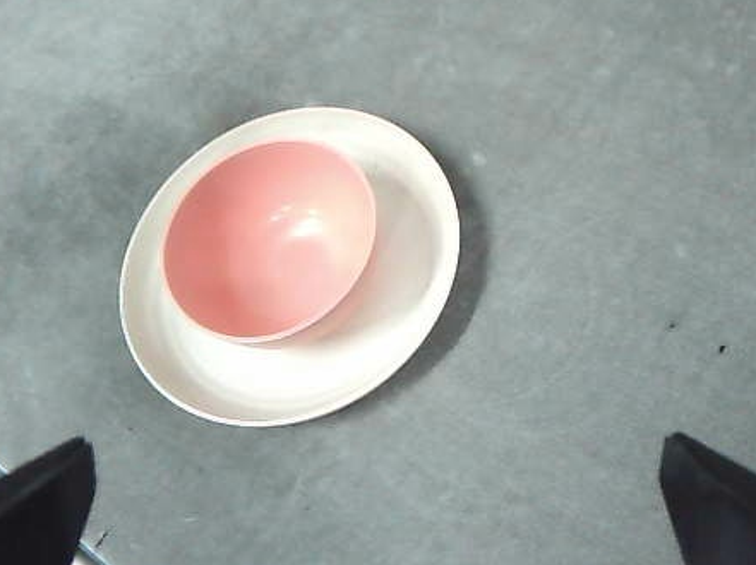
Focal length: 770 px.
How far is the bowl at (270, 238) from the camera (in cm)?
41.8
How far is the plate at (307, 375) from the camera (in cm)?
43.7
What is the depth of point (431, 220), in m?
0.441
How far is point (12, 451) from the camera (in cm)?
45.2
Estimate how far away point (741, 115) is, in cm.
42.6
